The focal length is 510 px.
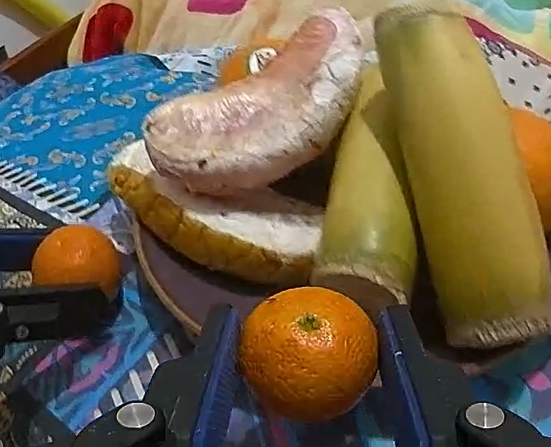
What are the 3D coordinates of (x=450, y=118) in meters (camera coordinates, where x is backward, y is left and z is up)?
(-0.142, -0.052, 0.031)

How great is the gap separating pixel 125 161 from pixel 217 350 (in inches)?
5.46

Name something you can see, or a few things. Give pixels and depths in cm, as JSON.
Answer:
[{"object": "small orange mandarin", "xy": [307, 352], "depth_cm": 10.5}]

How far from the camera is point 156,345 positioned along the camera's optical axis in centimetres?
18.3

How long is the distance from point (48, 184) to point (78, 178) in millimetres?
18

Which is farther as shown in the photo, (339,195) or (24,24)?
(24,24)

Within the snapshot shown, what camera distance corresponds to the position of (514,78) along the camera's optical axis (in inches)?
13.92

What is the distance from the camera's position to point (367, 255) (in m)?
0.15

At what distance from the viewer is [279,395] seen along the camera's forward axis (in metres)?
0.11

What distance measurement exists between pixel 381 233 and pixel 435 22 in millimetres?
70

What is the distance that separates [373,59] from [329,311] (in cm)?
13.0

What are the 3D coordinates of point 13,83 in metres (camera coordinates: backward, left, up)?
(-0.602, 0.357, 0.184)

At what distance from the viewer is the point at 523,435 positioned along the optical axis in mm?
66

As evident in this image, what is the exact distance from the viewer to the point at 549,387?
0.15m

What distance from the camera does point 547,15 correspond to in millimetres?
456

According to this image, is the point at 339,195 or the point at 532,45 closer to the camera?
the point at 339,195

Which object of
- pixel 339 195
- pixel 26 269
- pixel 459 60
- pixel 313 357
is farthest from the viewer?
pixel 26 269

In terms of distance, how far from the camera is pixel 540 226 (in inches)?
5.36
